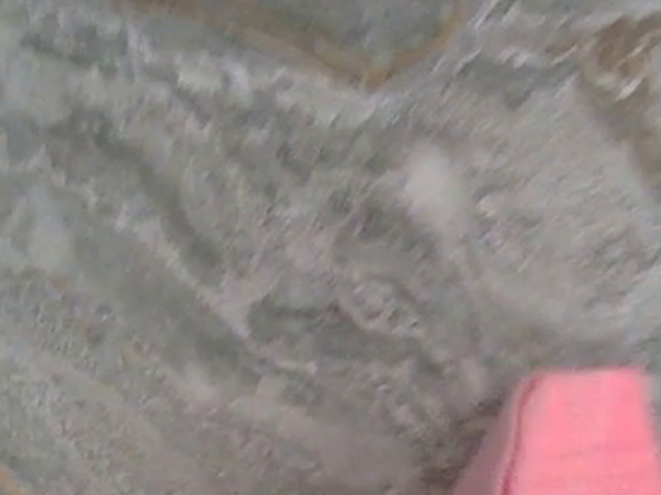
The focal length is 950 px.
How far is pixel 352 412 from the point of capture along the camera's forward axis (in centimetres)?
21.1

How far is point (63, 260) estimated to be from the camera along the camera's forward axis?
218 mm

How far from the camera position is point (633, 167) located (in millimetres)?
232

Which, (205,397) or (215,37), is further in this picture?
(215,37)

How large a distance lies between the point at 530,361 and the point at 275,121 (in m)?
0.08

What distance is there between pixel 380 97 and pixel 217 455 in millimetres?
94

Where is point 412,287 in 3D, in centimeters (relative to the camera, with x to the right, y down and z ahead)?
(1.9, 1.0, 22.0)

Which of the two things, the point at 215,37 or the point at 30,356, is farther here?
the point at 215,37

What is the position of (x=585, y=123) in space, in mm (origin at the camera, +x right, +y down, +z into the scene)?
(63, -30, 235)

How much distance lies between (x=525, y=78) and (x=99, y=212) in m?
0.11

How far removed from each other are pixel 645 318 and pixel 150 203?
4.71 inches

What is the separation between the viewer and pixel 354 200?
226 mm

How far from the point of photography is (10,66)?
9.11 inches

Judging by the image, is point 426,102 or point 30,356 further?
point 426,102

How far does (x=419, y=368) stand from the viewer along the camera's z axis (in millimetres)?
215

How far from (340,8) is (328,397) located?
9.6 cm

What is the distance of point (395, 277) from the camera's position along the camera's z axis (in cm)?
22.1

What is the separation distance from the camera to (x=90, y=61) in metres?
0.23

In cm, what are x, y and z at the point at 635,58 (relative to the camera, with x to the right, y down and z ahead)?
(7.8, -4.8, 24.1)

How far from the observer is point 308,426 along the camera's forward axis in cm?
21.0

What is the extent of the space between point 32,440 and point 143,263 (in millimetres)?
46
